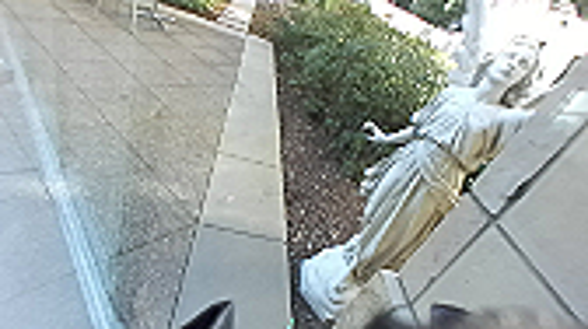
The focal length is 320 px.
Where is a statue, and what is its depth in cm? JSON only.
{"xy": [463, 127], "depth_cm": 91.9}
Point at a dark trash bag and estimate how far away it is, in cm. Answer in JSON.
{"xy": [218, 309], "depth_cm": 13.3}
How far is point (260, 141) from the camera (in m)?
2.154
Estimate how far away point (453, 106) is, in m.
0.961
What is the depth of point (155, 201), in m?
1.335
